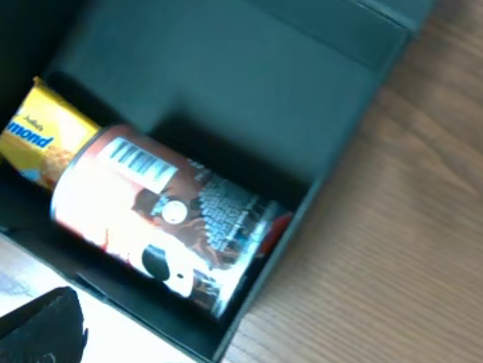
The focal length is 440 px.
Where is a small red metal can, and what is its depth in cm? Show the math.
Pixel: (144, 202)
Edge pixels: (75, 158), (251, 263)
Span in pixels = √((251 − 75)² + (263 − 158)²) = 205 px
Physical span ≈ 10.2 cm
Distance = focal length × physical span ÷ span in pixels = 440 × 10.2 ÷ 205 = 21.9 cm
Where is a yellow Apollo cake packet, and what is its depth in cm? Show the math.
Pixel: (47, 133)
Edge pixels: (16, 168), (67, 104)
Span in pixels = √((67 − 16)² + (168 − 104)²) = 82 px
Physical span ≈ 4.8 cm
Distance = focal length × physical span ÷ span in pixels = 440 × 4.8 ÷ 82 = 25.8 cm
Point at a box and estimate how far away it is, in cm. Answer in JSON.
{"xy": [218, 32], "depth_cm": 28.3}
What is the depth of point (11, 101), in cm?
27.3
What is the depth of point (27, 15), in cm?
24.7
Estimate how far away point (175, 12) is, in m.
0.285
